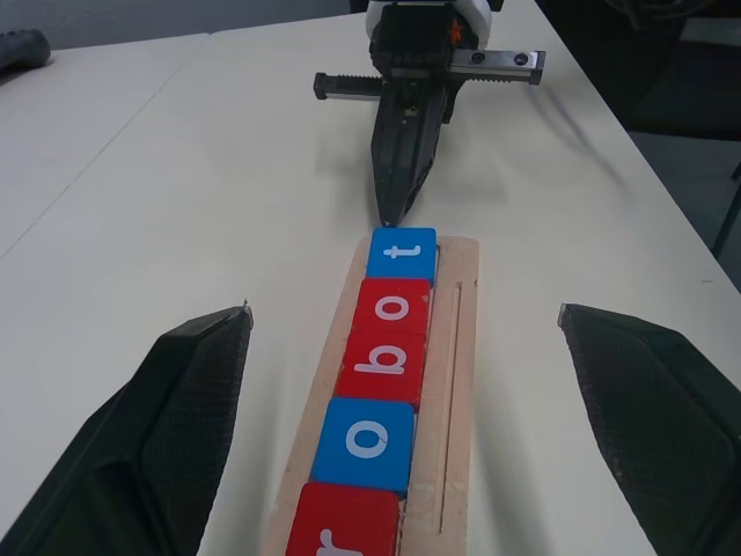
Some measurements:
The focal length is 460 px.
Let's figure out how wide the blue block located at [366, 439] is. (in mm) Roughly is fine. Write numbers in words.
Twenty-six millimetres
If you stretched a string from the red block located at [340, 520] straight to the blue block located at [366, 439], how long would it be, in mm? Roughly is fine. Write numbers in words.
Twenty-three millimetres
